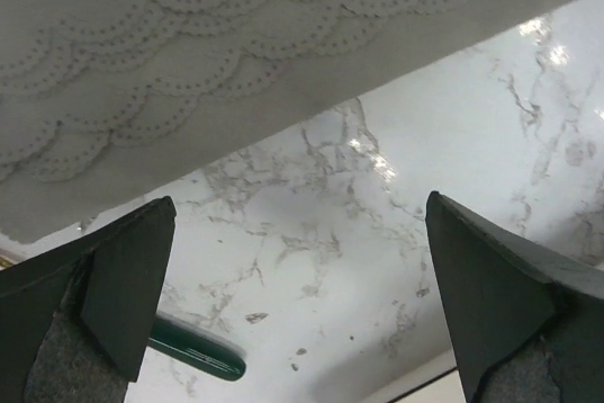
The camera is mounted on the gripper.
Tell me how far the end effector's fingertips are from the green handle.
About 11.2 centimetres.
